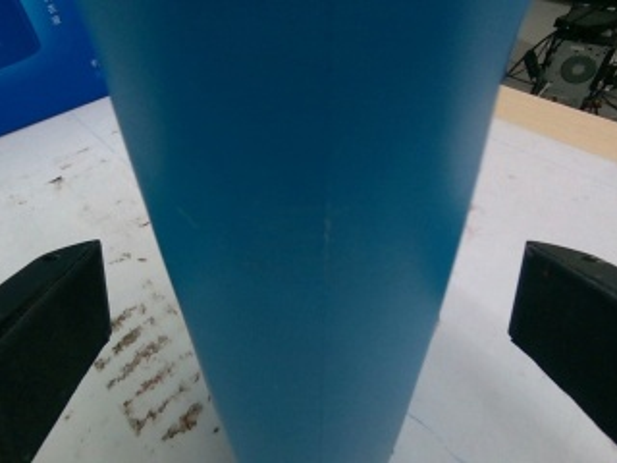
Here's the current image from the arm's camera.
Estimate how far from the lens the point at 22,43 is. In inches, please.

around 10 inches

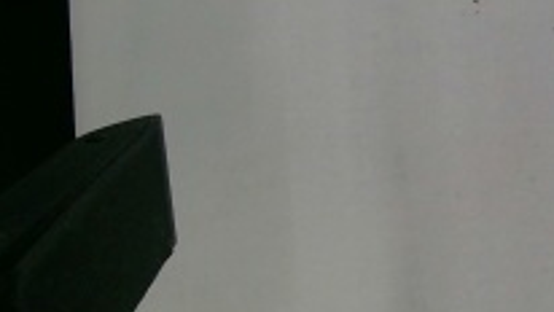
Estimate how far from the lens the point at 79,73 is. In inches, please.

around 11 inches

